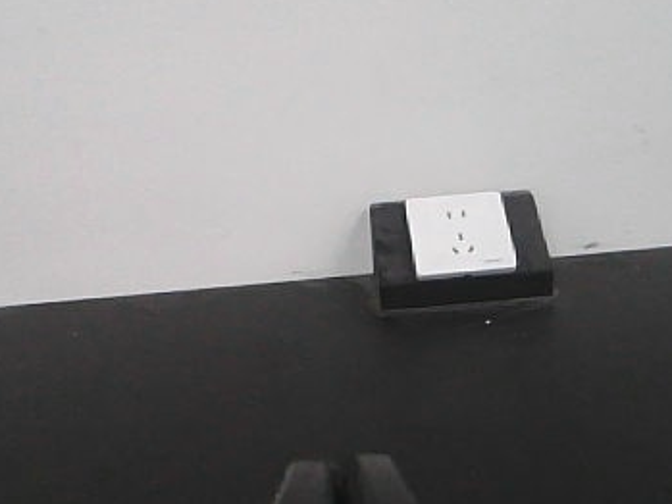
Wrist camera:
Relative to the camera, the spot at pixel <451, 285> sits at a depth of 0.779 m.
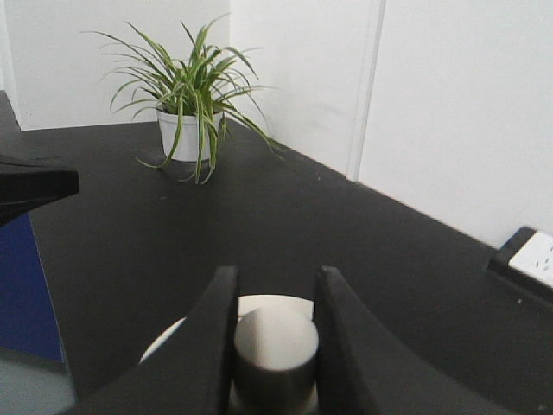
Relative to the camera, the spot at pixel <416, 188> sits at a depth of 0.954 m.
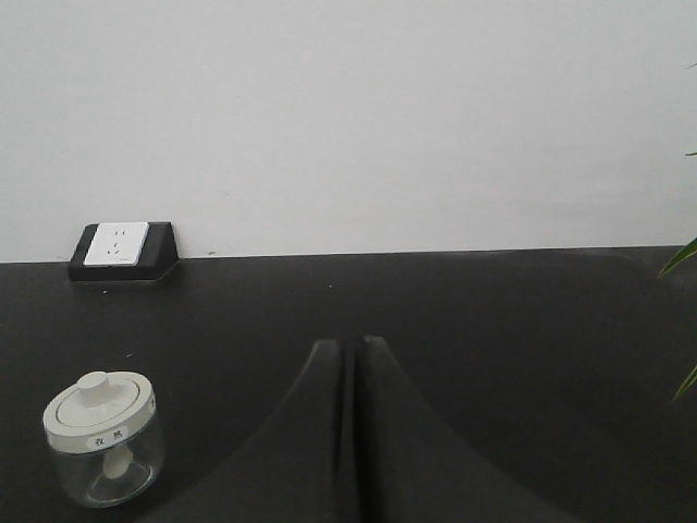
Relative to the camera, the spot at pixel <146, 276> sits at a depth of 0.847 m.
